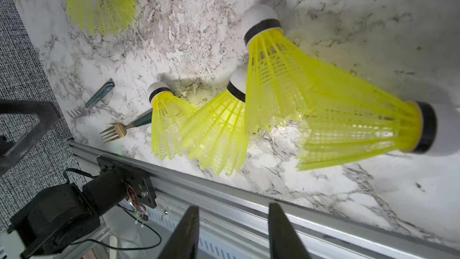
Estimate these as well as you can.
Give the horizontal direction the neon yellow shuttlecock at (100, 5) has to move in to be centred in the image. right
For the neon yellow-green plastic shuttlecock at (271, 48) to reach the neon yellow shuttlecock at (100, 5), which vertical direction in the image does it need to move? up
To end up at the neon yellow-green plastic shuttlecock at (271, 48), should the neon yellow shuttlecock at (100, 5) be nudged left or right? right
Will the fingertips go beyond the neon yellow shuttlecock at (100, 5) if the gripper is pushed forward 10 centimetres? no
